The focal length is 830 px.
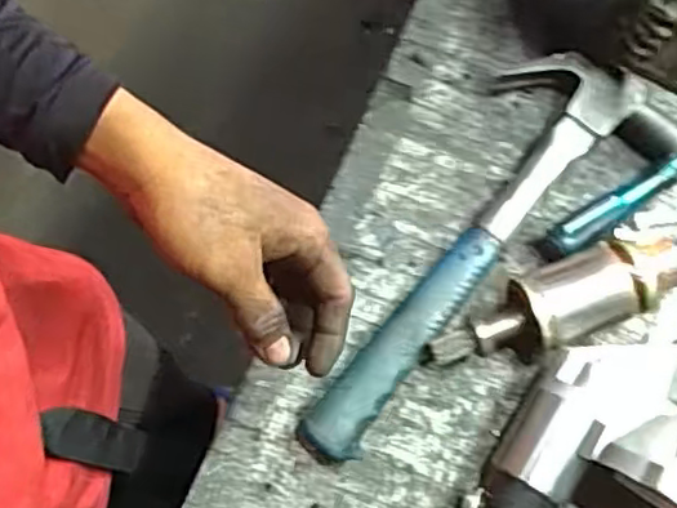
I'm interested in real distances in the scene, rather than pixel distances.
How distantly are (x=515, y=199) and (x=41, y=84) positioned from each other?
311 millimetres

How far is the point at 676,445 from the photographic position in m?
0.455

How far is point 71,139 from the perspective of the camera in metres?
0.413

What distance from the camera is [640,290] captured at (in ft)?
1.701

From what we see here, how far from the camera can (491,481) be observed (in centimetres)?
49.1

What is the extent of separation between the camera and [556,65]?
1.899 ft

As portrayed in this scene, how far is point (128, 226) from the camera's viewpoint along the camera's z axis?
1.443 m

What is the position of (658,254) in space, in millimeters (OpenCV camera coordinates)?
(207, 0, 531)

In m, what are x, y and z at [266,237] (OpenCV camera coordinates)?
(-0.037, -0.008, 0.421)

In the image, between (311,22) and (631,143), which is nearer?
(631,143)

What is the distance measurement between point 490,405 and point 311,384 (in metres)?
0.119

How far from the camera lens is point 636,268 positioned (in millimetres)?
519

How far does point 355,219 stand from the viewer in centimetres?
57.2

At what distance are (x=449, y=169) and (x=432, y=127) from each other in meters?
0.035

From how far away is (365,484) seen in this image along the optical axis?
525 millimetres

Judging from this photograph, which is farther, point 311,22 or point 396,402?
point 311,22

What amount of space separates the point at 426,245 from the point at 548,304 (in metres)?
0.097

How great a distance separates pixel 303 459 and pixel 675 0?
14.54 inches

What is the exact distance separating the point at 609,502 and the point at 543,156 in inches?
9.21

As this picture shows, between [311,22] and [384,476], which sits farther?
[311,22]

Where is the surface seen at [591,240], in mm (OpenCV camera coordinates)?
(169, -9, 550)

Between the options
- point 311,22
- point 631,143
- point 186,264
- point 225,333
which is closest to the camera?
point 186,264

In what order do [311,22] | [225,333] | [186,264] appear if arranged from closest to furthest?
[186,264] → [225,333] → [311,22]
